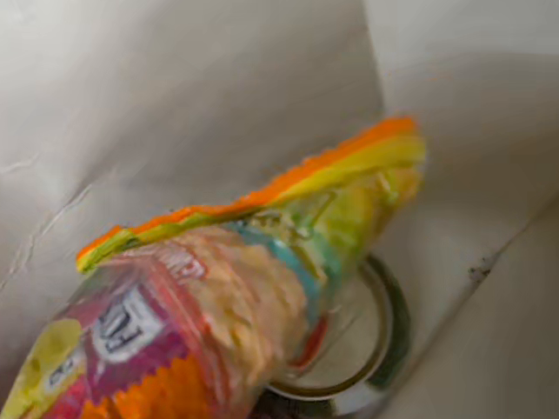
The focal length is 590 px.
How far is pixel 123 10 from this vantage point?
15.7cm

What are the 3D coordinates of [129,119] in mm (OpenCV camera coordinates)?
(-49, -29, 195)

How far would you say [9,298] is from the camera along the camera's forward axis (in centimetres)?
21.7

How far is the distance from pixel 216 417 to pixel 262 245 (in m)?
0.034

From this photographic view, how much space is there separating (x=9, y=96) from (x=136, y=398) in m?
0.112

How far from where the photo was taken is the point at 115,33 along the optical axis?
0.162m

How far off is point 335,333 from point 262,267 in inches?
4.58

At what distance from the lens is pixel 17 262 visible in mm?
214

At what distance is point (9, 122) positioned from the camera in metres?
0.172

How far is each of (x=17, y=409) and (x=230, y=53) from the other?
126 mm

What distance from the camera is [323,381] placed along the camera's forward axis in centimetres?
22.7

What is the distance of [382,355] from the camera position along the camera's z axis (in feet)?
0.752

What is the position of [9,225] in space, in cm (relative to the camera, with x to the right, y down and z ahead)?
(-9.8, 0.5, 20.4)

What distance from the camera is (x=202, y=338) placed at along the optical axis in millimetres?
102

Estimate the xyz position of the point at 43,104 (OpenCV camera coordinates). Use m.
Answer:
(-0.071, -0.032, 0.173)

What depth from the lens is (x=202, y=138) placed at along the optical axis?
0.223 metres
